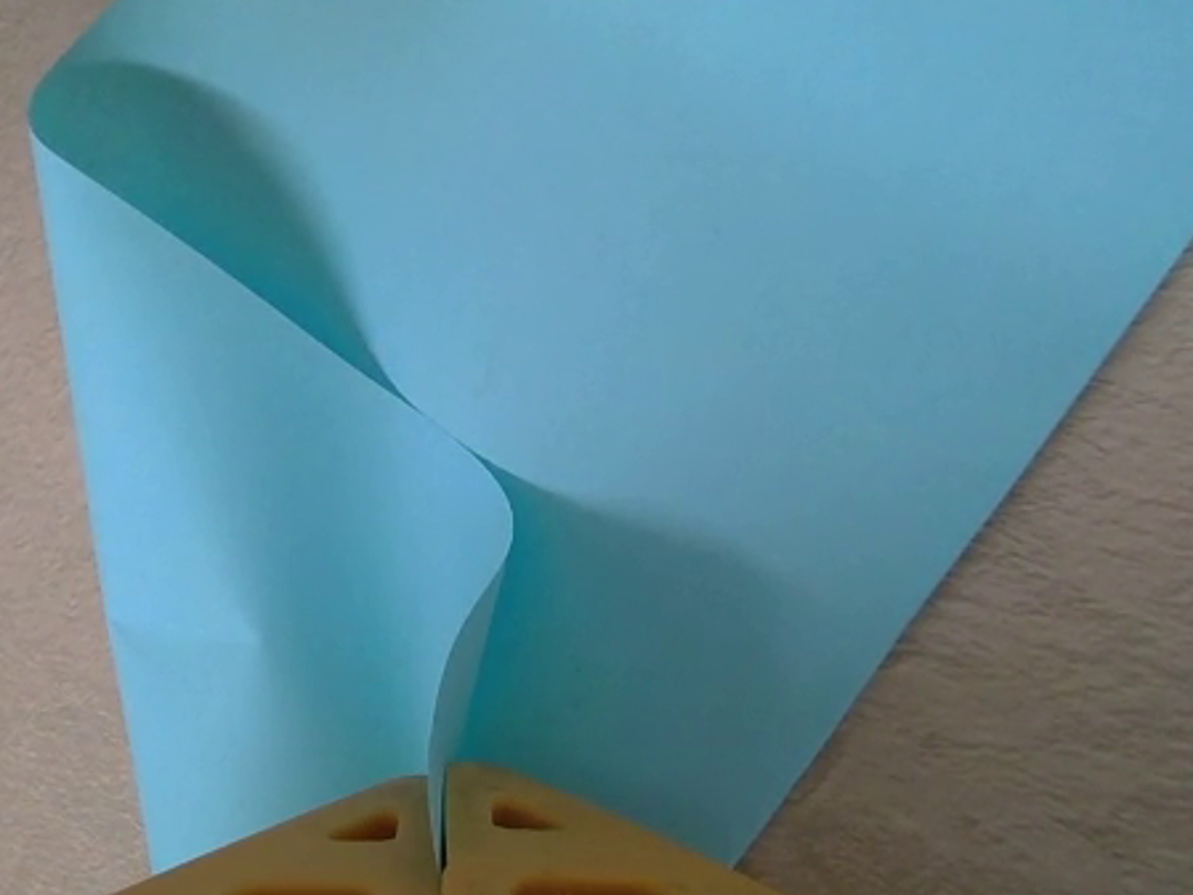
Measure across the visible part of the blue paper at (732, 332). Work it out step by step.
True size ≈ 9.9 cm
Opposite edges: (68, 342), (1125, 327)
Apparent size = √((1125 - 68)² + (342 - 327)²) = 1057 px
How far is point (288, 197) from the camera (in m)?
0.10
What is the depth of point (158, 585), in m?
0.11
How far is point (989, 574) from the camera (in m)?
0.08
